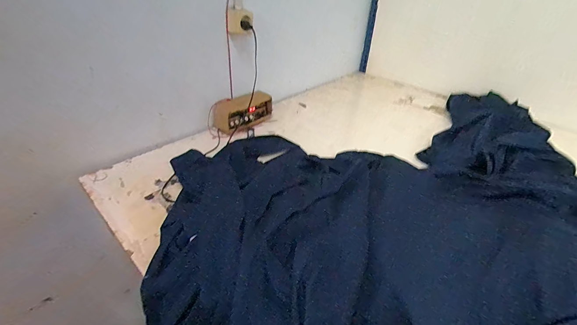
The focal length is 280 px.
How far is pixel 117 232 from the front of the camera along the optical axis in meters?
0.539

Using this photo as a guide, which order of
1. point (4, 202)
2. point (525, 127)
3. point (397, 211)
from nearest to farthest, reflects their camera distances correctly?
point (397, 211) → point (4, 202) → point (525, 127)

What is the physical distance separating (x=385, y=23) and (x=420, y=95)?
13.16 inches

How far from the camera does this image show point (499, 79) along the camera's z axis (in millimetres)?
1038

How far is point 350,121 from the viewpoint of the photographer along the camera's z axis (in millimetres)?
944

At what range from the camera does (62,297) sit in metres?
0.787

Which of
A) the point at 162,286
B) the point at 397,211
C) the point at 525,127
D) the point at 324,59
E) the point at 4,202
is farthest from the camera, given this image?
the point at 324,59

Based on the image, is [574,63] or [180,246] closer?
[180,246]

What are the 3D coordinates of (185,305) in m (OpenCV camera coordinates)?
(-0.148, 0.204, 0.399)

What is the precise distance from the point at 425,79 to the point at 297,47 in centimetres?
57.3

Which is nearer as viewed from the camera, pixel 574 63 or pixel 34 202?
pixel 34 202

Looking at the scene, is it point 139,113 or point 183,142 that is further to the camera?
point 183,142

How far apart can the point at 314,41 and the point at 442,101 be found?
21.60 inches

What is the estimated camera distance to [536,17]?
3.036ft

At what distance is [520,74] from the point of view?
1.003 meters

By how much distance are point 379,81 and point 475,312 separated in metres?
1.018

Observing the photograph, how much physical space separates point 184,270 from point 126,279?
25.76 inches

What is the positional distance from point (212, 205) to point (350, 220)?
24.7 centimetres

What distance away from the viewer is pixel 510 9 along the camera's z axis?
95.3 cm

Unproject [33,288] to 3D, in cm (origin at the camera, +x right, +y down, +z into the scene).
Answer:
(-66.4, 32.7, 72.4)

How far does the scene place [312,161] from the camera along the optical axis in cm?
71.8

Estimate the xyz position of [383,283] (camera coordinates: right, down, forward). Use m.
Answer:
(0.146, 0.185, 0.427)

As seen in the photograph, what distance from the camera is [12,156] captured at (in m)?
0.497
